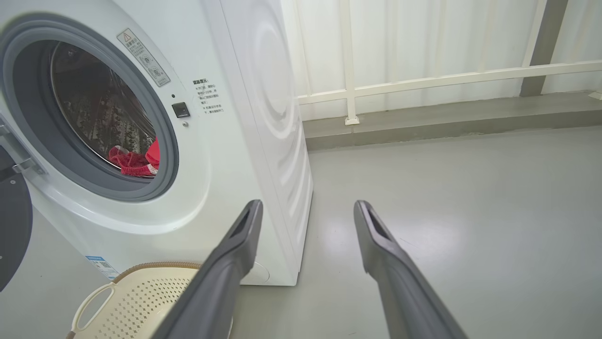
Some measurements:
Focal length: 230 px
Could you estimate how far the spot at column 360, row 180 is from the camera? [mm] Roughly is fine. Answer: 889 mm
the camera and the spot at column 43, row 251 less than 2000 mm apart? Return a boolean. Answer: True
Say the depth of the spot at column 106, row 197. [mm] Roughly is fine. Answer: 480 mm
